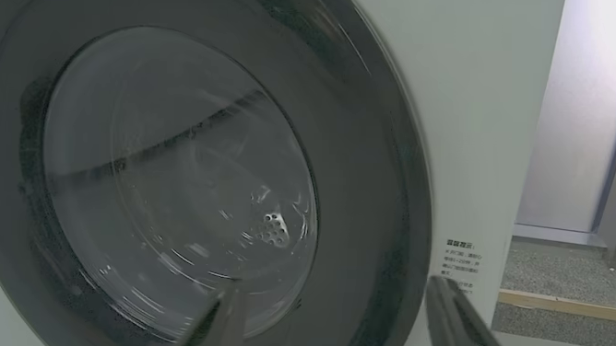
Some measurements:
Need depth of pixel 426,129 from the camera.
13.8 inches
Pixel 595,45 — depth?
44.4 inches
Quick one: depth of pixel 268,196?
16.8 inches
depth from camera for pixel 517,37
12.5 inches
